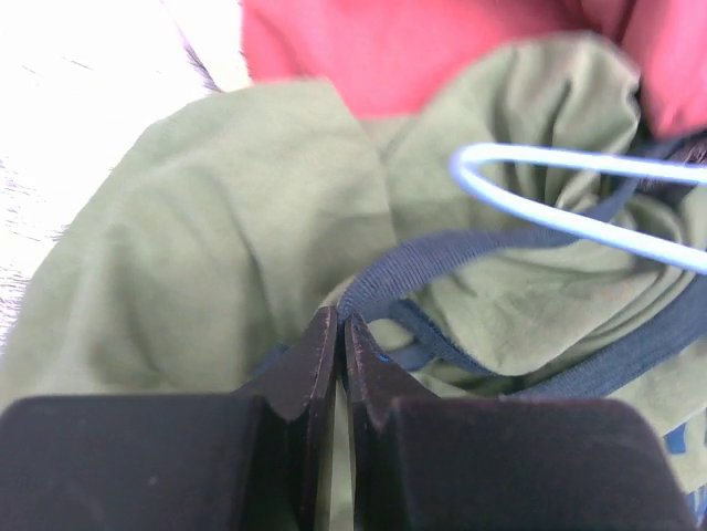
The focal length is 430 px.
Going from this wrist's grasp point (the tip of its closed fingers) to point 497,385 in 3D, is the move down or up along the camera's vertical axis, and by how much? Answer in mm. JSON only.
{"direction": "down", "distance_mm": 34}

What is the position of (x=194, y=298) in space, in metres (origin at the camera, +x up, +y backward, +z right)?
(-0.011, -0.173, -0.060)

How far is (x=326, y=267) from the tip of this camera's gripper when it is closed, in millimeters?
37

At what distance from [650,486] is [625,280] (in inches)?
6.79

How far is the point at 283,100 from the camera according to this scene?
0.546 ft

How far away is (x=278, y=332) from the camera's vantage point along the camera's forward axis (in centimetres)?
18.4

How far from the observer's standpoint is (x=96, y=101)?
200 millimetres

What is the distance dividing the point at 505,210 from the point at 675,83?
0.281 ft

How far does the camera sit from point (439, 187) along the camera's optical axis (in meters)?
0.19

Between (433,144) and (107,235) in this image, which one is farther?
(433,144)

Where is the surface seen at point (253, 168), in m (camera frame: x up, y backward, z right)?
(0.038, -0.164, -0.035)

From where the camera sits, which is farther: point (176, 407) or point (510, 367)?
point (510, 367)

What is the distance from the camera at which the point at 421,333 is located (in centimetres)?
17.8

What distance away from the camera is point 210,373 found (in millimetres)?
174

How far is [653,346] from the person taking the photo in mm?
174

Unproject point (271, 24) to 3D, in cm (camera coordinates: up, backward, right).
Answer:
(10.3, -18.2, -3.1)

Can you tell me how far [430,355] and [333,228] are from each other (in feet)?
0.23

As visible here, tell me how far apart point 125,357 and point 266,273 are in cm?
6.1

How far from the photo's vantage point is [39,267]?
20.0 centimetres

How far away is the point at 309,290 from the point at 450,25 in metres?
0.15

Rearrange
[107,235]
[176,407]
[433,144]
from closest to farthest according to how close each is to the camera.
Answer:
[176,407] → [107,235] → [433,144]

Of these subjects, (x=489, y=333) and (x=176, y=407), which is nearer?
(x=176, y=407)

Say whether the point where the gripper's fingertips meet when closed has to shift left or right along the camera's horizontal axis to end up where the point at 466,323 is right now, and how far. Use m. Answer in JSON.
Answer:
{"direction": "right", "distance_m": 0.053}

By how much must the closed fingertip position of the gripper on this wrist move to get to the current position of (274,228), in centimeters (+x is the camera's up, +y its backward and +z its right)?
(3.4, -1.9, -2.6)

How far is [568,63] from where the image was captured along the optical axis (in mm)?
167

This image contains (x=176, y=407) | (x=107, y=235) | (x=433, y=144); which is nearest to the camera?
(x=176, y=407)

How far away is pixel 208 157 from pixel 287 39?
64mm
